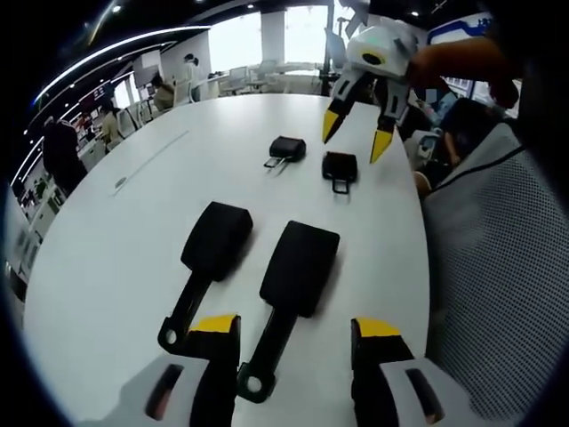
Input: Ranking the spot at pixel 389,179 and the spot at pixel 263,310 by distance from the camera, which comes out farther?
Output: The spot at pixel 389,179
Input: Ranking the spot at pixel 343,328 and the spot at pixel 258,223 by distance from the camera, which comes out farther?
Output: The spot at pixel 258,223
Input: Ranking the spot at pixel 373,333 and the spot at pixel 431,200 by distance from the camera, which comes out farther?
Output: The spot at pixel 431,200
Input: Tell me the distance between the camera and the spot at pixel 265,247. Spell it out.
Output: One hundred ninety-five millimetres
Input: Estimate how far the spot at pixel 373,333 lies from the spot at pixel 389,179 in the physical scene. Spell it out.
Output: Two hundred fifty-nine millimetres
